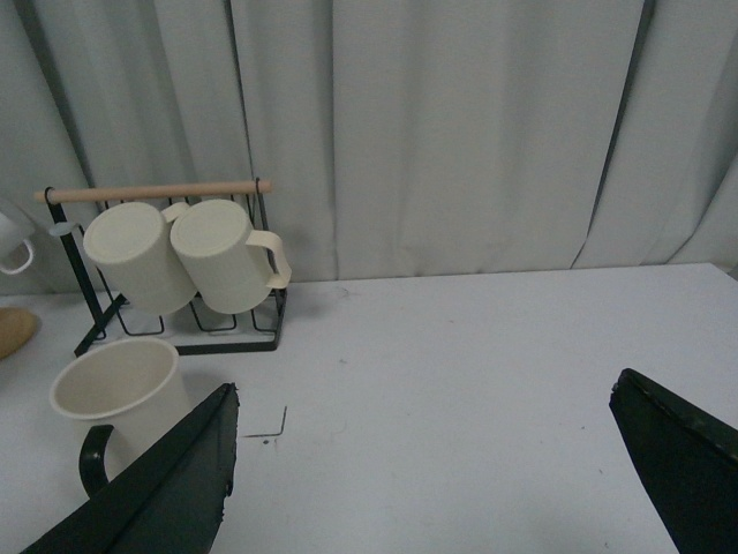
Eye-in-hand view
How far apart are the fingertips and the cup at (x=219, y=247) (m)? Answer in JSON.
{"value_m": 0.355}

